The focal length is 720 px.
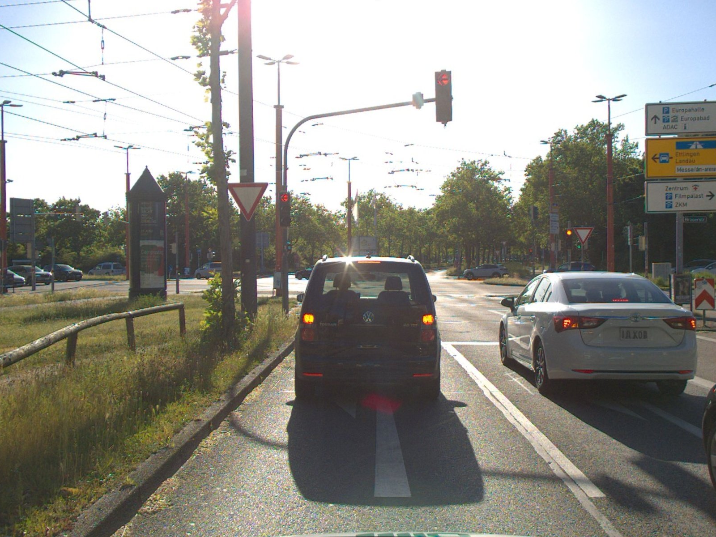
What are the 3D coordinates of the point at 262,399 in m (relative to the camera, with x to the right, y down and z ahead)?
(-1.12, 1.47, 8.50)

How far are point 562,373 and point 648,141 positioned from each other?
1614 cm

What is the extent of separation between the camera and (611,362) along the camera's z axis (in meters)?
8.02

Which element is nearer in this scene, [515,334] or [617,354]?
[617,354]

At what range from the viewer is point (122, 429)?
6.13 metres

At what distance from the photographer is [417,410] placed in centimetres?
769

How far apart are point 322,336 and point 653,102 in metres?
18.0

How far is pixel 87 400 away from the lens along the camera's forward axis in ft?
22.5

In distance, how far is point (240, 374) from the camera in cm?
927

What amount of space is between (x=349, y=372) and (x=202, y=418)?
187 cm

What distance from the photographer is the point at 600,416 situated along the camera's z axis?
758 cm

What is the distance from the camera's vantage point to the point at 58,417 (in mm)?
5580

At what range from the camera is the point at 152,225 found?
30.0m

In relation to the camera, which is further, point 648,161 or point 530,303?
point 648,161

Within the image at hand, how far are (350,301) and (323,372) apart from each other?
74.4 inches

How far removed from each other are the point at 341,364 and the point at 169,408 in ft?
6.41

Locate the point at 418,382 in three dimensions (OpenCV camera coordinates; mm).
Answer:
(680, 1220, 8121)

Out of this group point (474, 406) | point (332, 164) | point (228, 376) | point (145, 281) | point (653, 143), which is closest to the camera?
point (474, 406)

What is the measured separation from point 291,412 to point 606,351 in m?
3.56

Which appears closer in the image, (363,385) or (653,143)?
(363,385)

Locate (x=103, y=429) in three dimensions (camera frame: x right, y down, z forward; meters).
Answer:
(-1.89, 1.14, 5.41)

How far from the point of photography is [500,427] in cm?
697

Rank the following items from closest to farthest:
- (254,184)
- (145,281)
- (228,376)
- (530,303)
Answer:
1. (228,376)
2. (530,303)
3. (254,184)
4. (145,281)
